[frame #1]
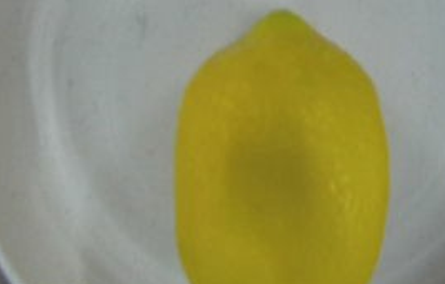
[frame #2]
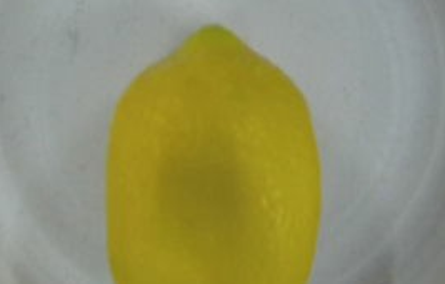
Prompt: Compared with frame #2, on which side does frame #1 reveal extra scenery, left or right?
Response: left

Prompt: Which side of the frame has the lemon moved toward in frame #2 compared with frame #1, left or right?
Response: left

